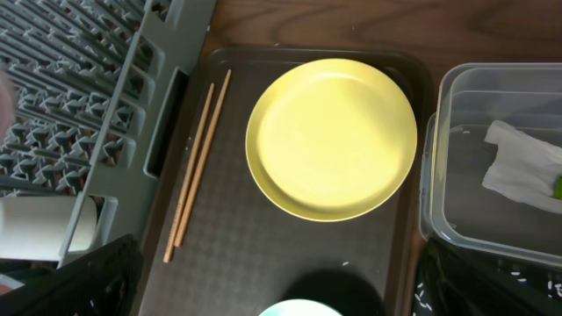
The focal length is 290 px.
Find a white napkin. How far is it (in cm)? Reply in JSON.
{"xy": [523, 172], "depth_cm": 25.0}
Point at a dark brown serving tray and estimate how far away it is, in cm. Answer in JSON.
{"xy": [252, 248], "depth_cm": 32.4}
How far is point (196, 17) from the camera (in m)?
0.40
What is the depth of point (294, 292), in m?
0.30
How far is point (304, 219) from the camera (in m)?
0.32
